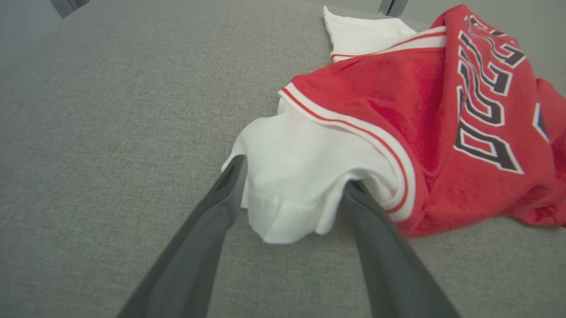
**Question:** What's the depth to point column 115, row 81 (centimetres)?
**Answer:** 20 centimeters

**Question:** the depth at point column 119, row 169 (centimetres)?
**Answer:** 15 centimeters

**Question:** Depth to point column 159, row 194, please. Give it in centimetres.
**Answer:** 15 centimeters

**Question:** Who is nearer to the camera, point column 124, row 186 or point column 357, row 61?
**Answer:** Point column 124, row 186

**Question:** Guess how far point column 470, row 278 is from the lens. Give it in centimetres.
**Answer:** 14 centimeters

